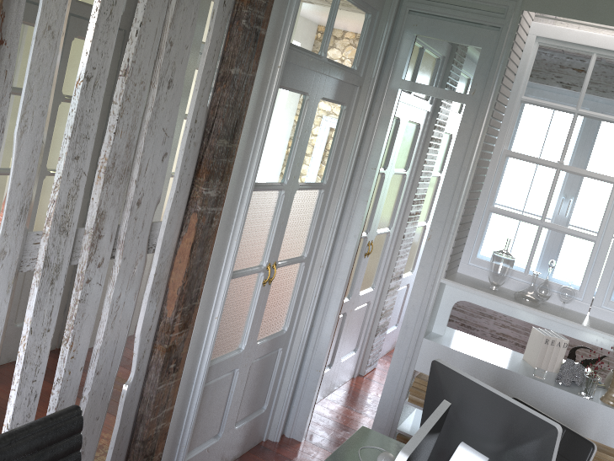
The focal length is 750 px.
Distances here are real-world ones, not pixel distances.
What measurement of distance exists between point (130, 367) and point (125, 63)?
3.02 metres

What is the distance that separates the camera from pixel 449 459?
2509 millimetres

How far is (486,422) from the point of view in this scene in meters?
2.38

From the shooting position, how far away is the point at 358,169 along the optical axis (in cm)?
420

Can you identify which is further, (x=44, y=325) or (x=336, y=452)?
(x=336, y=452)

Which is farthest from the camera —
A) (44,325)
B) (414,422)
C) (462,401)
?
(414,422)

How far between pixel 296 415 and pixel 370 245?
4.22ft

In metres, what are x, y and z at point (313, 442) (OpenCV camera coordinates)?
(0.04, 1.26, 4.50)

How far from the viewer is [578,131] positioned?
13.4 feet

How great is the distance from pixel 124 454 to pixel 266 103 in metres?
1.49

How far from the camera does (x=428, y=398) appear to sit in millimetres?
2580

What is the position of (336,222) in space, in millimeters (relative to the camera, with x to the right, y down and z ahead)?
(162, -47, 4149)

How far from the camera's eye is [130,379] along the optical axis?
280 centimetres

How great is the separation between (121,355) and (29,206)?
84cm

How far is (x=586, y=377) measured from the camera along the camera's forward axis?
384 centimetres

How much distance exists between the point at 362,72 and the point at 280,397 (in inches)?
74.5

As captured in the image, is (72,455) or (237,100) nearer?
(72,455)

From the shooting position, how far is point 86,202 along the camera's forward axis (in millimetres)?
4618

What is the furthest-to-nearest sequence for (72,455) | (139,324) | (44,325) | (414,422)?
1. (414,422)
2. (139,324)
3. (44,325)
4. (72,455)

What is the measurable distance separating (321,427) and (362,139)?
184 centimetres

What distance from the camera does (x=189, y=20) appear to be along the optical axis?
2.43 metres

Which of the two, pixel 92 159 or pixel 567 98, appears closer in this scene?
pixel 567 98

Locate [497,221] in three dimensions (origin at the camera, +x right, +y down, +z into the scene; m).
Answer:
(1.08, -0.05, 4.29)
